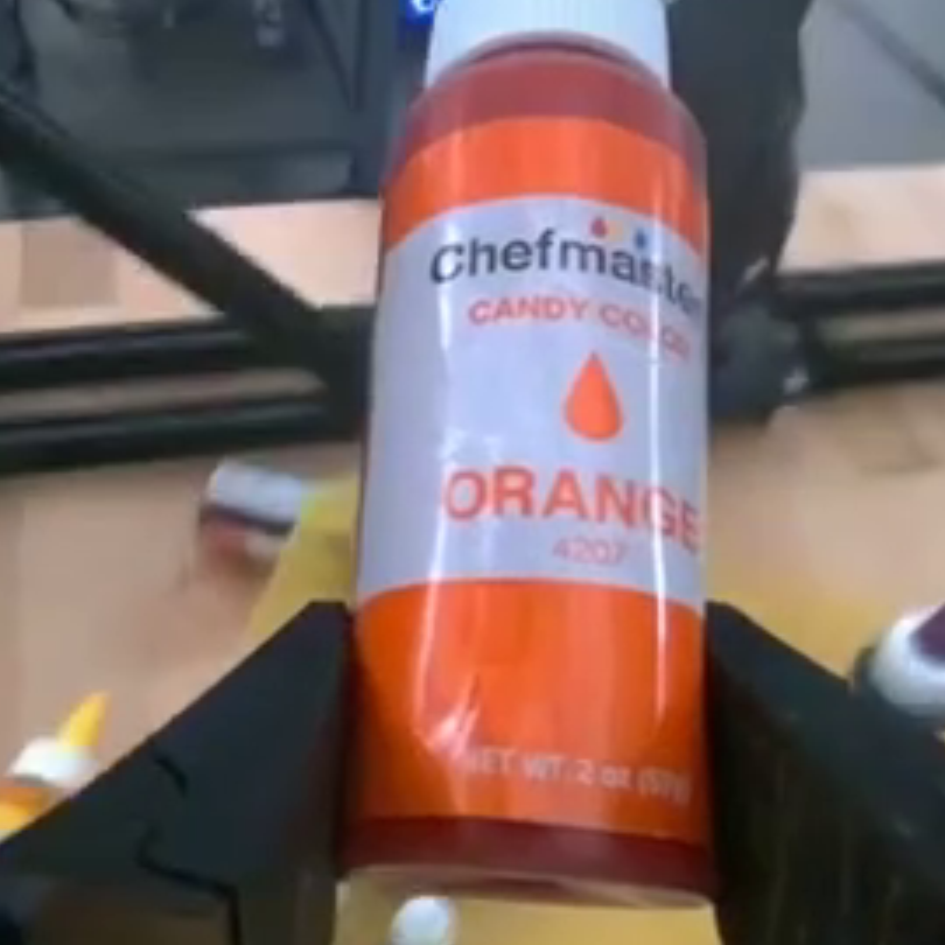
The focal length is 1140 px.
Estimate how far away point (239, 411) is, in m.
0.509
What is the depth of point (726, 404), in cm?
53.4
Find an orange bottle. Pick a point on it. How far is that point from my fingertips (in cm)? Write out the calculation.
Where the fingertips would meet: pixel (513, 680), depth ≈ 10.9 cm
Orange bottle: pixel (537, 421), depth ≈ 9.1 cm
Forward = object depth - fingertip depth = 9.1 - 10.9 = -1.8 cm
Right of the fingertips ≈ 0.0 cm
Down from the fingertips ≈ -2.4 cm
Straight-line distance = √(forward² + right² + down²) = √((-1.8)² + 0.0² + (-2.4)²) = 3.0 cm
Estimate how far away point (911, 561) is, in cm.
49.6
